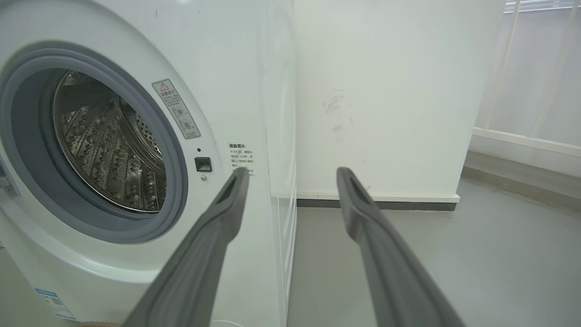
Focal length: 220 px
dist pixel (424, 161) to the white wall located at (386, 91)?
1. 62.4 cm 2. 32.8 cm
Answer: 2. 32.8 cm
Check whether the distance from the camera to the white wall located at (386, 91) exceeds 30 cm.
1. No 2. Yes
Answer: 2. Yes
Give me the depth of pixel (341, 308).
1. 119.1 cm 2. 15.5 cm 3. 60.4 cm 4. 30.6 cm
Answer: 3. 60.4 cm
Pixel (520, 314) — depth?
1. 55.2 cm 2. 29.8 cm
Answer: 1. 55.2 cm
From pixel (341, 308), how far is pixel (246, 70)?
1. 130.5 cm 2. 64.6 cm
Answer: 2. 64.6 cm
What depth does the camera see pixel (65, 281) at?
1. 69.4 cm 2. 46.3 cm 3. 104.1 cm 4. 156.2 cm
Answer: 2. 46.3 cm
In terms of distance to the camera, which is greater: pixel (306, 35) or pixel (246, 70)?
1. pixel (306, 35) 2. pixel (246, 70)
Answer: 1. pixel (306, 35)
